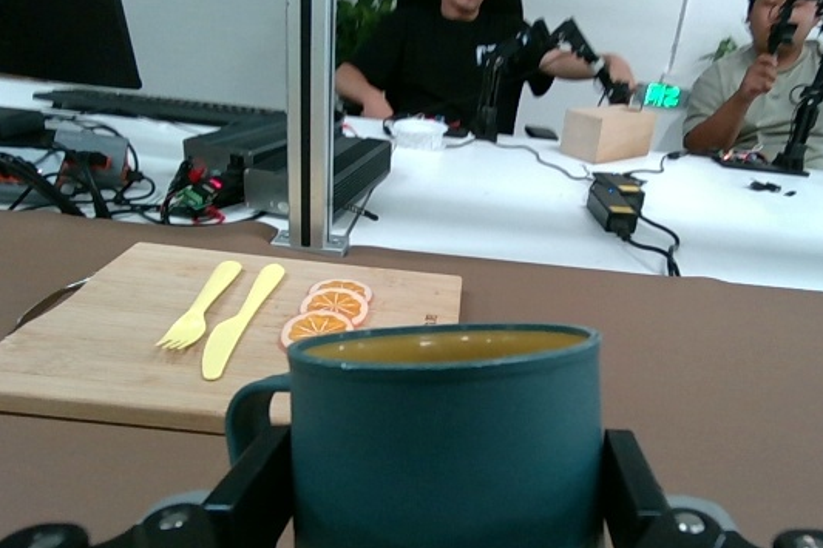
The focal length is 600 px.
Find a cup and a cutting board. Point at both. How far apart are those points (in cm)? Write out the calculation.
Cup: pixel (445, 442), depth: about 11.5 cm
Cutting board: pixel (85, 361), depth: about 41.5 cm
Difference in the image plane: about 27.6 cm
Depth difference = 41.5 - 11.5 = 30.0 cm
Straight-line distance = sqrt(difference in the image plane^2 + depth difference^2) = sqrt(27.6^2 + 30.0^2) = 40.8 cm
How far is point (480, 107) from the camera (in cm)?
127.2
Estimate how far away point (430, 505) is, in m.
0.12
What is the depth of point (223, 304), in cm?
50.1
